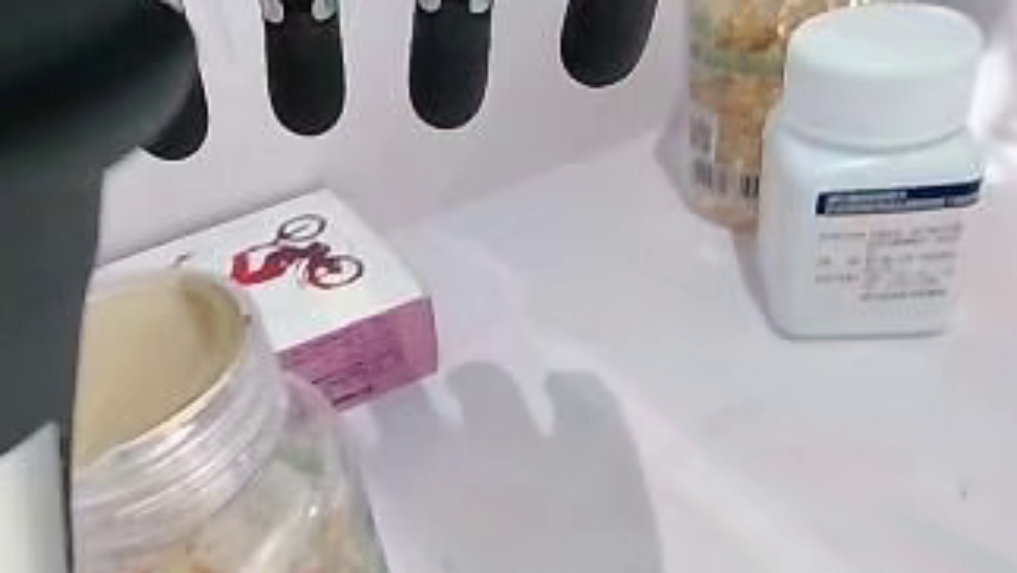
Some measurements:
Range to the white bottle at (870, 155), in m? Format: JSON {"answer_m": 0.212}
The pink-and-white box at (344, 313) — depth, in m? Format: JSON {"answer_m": 0.239}
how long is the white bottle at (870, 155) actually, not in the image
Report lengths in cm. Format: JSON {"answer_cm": 7.6}
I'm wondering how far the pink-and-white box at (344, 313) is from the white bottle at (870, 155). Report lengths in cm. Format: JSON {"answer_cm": 12.5}
